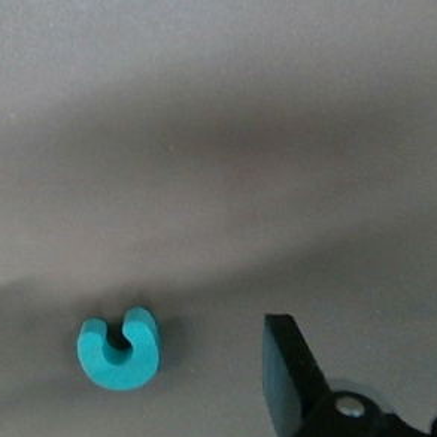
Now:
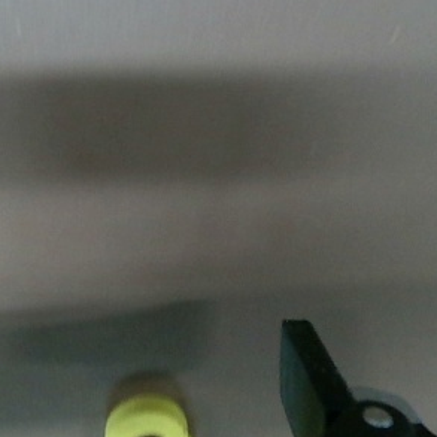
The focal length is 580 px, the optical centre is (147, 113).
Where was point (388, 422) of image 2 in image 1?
on the gripper
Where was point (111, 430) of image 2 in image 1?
out of view
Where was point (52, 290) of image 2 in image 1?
[397, 115]
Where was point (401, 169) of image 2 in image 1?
out of view
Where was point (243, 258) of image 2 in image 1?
out of view
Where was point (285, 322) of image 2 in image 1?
on the gripper
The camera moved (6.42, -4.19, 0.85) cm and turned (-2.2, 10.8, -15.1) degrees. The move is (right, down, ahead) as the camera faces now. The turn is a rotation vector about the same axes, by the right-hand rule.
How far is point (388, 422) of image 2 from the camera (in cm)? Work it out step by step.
In image 1: it moves with the camera, so can't triangulate
Estimated depth: about 10.1 cm
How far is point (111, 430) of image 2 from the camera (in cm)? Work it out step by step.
In image 1: out of view, so can't triangulate
Estimated depth: about 16.8 cm
